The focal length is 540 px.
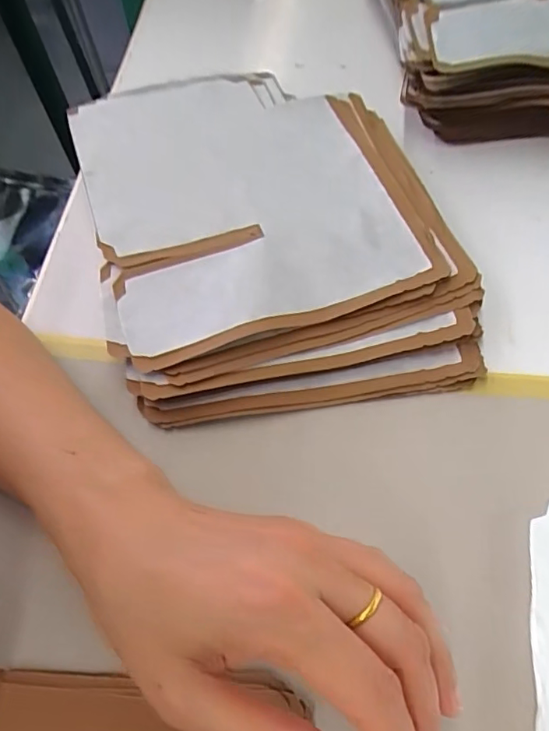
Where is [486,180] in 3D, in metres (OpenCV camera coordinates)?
(0.153, -0.133, 0.399)

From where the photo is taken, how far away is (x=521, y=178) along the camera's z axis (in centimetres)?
39.7

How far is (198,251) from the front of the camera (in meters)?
0.338

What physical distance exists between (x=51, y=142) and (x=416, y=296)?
6.752 feet

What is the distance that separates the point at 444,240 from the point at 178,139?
202mm

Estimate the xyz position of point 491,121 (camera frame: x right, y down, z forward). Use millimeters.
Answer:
(155, -173, 397)

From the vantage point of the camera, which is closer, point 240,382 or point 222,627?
point 222,627

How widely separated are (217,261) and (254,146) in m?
0.107

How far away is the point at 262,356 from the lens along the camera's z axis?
0.993 ft

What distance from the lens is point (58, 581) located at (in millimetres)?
259

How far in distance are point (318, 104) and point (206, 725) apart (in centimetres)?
39.2

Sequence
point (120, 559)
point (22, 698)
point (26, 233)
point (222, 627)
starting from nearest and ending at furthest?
point (222, 627) < point (120, 559) < point (22, 698) < point (26, 233)

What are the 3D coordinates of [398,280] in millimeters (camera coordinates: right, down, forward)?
(72, -49, 318)

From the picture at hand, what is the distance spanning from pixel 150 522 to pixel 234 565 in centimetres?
4.1

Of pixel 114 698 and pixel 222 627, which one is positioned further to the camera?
pixel 114 698

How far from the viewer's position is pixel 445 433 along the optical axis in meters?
0.297

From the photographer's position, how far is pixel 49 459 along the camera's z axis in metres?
0.216

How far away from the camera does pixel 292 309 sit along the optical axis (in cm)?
31.1

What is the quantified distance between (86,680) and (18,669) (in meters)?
0.033

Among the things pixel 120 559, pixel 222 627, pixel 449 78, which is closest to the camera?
pixel 222 627

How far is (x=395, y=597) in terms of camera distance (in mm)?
181

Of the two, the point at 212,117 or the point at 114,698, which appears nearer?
the point at 114,698

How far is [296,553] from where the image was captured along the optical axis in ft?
0.563
